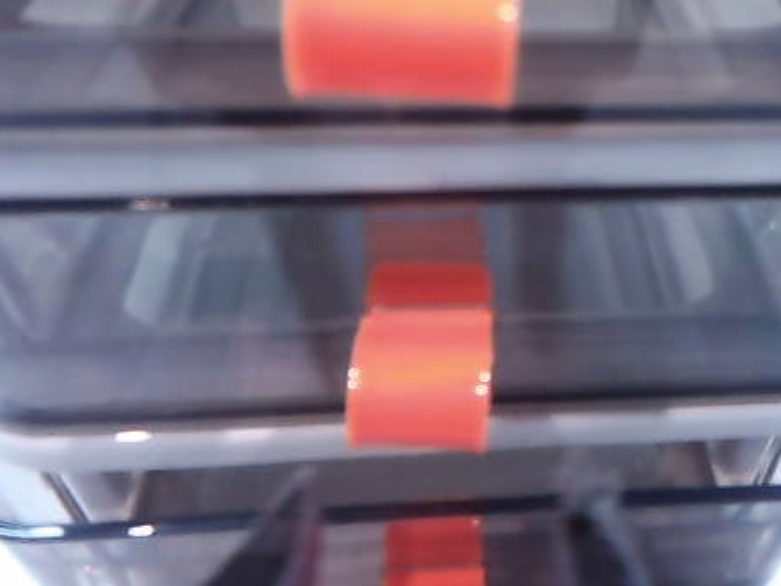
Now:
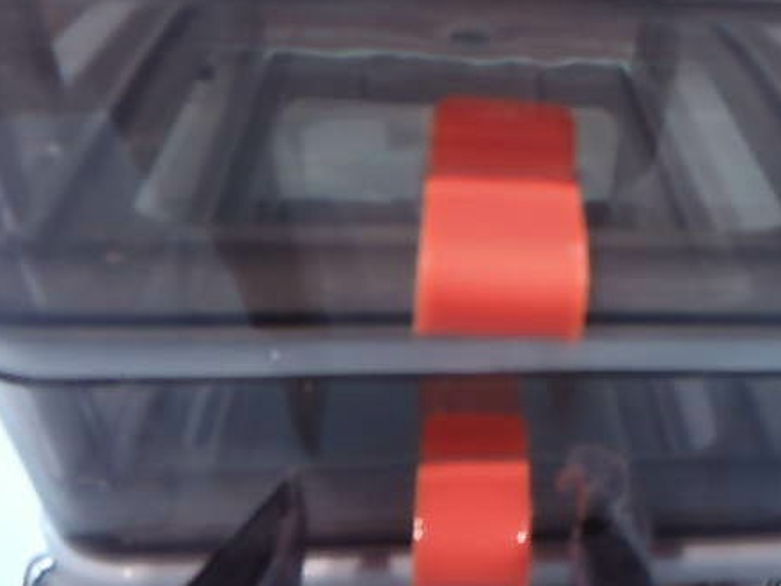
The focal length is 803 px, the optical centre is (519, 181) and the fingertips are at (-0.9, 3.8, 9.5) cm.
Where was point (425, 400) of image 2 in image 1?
[376, 248]
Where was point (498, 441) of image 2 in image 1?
[458, 290]
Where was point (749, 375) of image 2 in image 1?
[744, 194]
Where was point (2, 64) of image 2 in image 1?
out of view
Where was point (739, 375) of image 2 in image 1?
[731, 193]
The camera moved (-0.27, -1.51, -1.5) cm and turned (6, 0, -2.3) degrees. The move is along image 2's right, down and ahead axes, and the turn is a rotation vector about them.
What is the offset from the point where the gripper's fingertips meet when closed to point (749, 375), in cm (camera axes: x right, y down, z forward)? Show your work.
Match in image 1: (744, 194)
Lens distortion: small
Corrected for the turn = (744, 194) rotated by (-6, 0, 2.3) degrees = (743, 288)
Parallax in y = 288 - 375 = -87 px
Pixels from centre = 288 - 181 = 107 px
Depth = (focal length * move down - pixels from centre * move ahead) / parallax = (803 * (-1.51) - 107 * (-1.5)) / (-87) = (-1212.53 - (-160.5)) / (-87) = -1052.03 / (-87) = 12.1 cm
Right of the camera = (x - centre x) * depth / focal length = (749 - 519) * 12.1 / 803 = 3.5 cm
Down from the camera = (y - centre y) * depth / focal length = (375 - 181) * 12.1 / 803 = 2.9 cm
From the fingertips = (right, down, depth) - fingertips = (3.5, 2.9, 12.1) - (-0.9, 3.8, 9.5) = (4.4, -0.9, 2.6) cm
Between the fingers? no
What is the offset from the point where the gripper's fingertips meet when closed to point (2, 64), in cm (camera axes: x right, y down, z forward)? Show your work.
Match in image 1: out of view, so can't triangulate
Depth ~ 8.5 cm
Right of the camera = (x - centre x) * depth / focal length = (2 - 519) * 8.5 / 803 = -5.5 cm
Down from the camera = (y - centre y) * depth / focal length = (64 - 181) * 8.5 / 803 = -1.2 cm
From the fingertips = (right, down, depth) - fingertips = (-5.5, -1.2, 8.5) - (-0.9, 3.8, 9.5) = (-4.6, -5.0, -1.0) cm
Between the fingers? no
